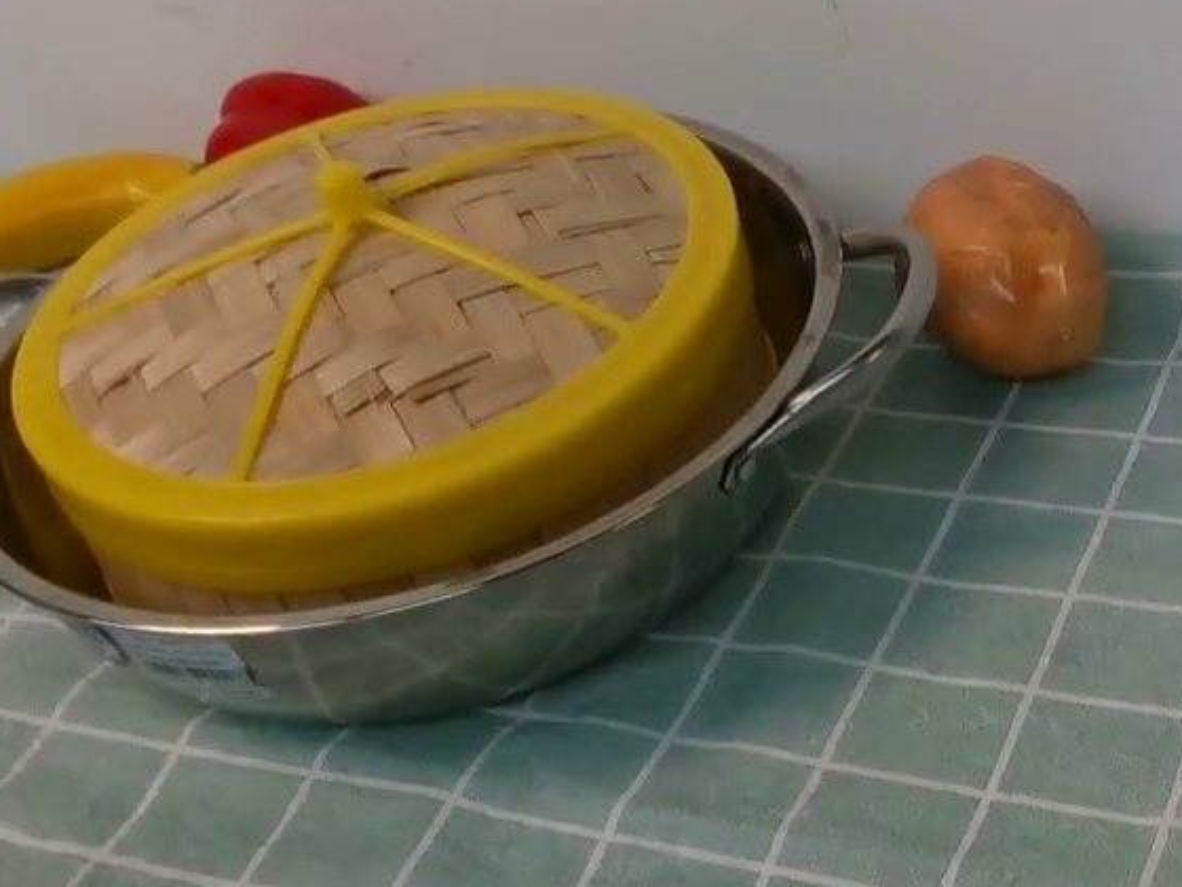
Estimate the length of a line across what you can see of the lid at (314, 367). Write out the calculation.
Physical span ~ 20.9 cm
Edges: (41, 467), (735, 214)
Apparent span = sqrt((735 - 41)**2 + (467 - 214)**2) = 739 px
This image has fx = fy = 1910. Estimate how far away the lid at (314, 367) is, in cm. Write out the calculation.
Distance from the camera = focal length * physical span / apparent span = 1910 * 20.9 / 739 = 54.0 cm
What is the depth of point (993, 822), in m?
0.488
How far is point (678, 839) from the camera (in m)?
0.505
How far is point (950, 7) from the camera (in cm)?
64.2
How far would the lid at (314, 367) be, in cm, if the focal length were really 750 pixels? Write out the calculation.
Distance from the camera = focal length * physical span / apparent span = 750 * 20.9 / 739 = 21.2 cm
